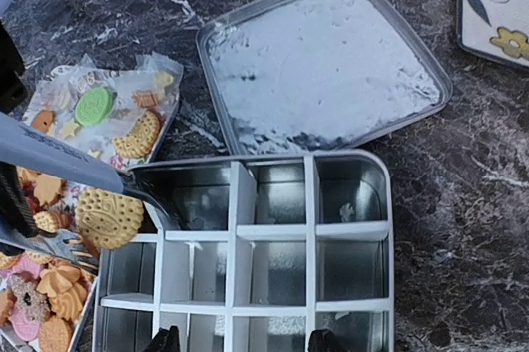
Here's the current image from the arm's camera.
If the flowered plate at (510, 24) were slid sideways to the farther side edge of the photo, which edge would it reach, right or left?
left
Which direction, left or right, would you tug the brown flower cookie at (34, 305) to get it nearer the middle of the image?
right
